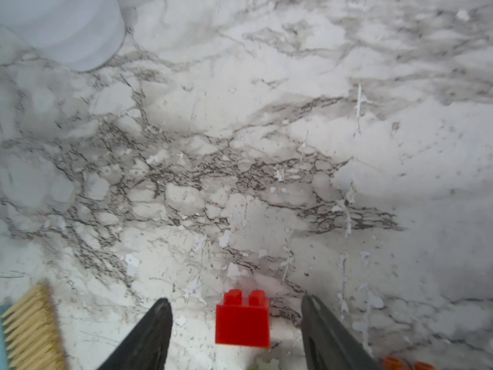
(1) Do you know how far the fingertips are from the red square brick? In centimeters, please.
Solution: 4 centimeters in a straight line.
